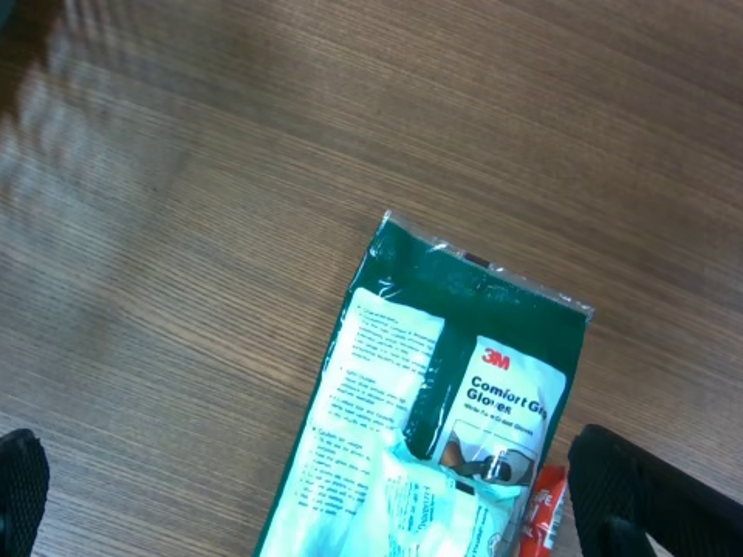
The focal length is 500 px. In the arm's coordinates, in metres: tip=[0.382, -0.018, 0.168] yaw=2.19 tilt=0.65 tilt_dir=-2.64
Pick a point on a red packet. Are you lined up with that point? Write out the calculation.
Red packet: pixel (544, 517)
Going straight down, the gripper lands at: (277, 405)
Gap right in the picture ~ 0.130 m
Gap up in the picture ~ -0.051 m
Picture right, in the arm's axes = (cos(yaw), sin(yaw)) = (cos(2.19), sin(2.19)) = (-0.580, 0.814)
Picture up, in the arm's axes = (-sin(yaw), cos(yaw)) = (-0.814, -0.580)
Move = gap right * picture right + gap up * picture up = 0.130 * (-0.580, 0.814) + (-0.051) * (-0.814, -0.580) = (-0.034, 0.135) m
New position = tip + move = (0.382, -0.018) + (-0.034, 0.135) = (0.348, 0.117) m
Distance to move = sqrt((-0.034)**2 + 0.135**2) = 0.139 m
Lined up (within 0.02 m)? 0.139 >= 0.02, so no
